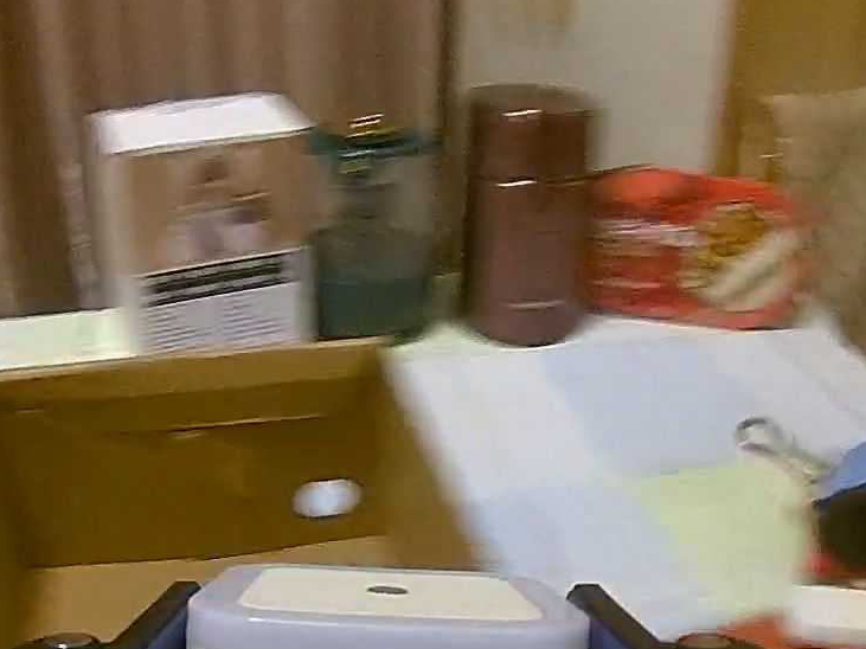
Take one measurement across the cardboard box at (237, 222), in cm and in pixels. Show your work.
Real size ≈ 14.7 cm
Opposite edges: (106, 233), (309, 216)
Apparent size = √((309 - 106)² + (233 - 216)²) = 204 px
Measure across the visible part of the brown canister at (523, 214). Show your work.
Real size ≈ 9.5 cm
Opposite edges: (467, 213), (587, 216)
Apparent size = √((587 - 467)² + (216 - 213)²) = 120 px
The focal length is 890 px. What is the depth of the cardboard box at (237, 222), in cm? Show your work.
Depth = focal length × real size / apparent size = 890 × 14.7 / 204 = 64.1 cm
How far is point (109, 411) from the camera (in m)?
0.430
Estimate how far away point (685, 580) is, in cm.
48.1
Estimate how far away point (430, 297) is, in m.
0.718
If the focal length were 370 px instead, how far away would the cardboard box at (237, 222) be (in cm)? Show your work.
Depth = focal length × real size / apparent size = 370 × 14.7 / 204 = 26.7 cm
